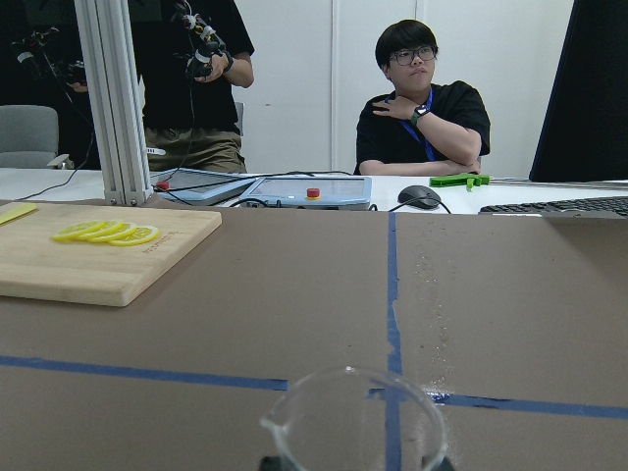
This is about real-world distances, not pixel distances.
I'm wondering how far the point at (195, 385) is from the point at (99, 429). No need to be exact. 62 mm
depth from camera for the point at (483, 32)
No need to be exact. 2276 mm
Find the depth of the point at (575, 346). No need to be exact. 345 mm
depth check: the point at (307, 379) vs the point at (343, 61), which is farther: the point at (343, 61)
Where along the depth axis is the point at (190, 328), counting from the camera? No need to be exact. 377 mm
